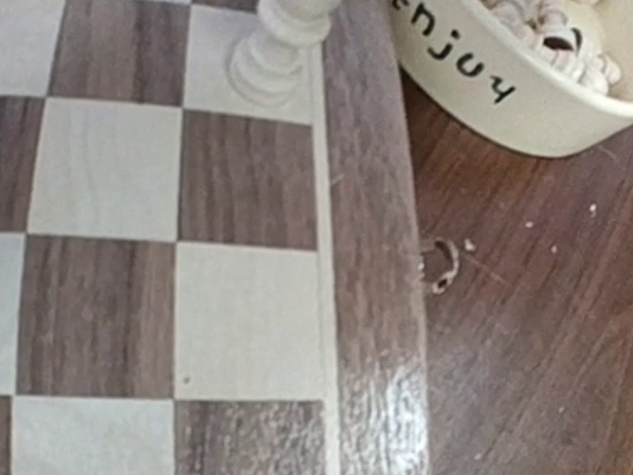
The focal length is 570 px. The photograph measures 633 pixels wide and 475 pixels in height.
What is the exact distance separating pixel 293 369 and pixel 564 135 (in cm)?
12.4

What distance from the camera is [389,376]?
0.116 metres

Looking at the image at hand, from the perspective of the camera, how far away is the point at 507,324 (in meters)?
0.162

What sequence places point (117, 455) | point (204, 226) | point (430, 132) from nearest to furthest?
point (117, 455), point (204, 226), point (430, 132)

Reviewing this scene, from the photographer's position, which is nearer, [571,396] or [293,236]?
[293,236]

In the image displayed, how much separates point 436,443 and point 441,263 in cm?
5.0

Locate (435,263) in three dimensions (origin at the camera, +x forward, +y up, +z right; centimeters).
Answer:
(15.9, -0.7, 3.4)

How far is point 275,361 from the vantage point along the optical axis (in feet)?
0.355

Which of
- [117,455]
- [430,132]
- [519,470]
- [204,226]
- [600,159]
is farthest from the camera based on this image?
[600,159]

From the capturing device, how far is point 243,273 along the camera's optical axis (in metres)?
0.112

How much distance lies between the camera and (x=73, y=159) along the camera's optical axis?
0.106 m

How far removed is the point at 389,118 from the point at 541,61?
51mm

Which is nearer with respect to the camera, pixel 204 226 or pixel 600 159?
pixel 204 226

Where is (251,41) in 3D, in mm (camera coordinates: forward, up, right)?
(116, 42, -13)

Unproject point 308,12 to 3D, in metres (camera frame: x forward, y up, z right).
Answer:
(0.100, 0.042, -0.001)

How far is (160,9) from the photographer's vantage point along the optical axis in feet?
0.410

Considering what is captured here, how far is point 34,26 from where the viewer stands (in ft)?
0.366

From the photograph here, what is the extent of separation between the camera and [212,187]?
0.115 metres

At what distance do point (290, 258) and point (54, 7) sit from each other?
0.080 meters

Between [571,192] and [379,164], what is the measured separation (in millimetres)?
97

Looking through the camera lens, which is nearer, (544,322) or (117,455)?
(117,455)

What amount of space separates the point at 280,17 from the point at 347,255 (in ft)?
0.168

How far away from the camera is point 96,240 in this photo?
0.337 ft
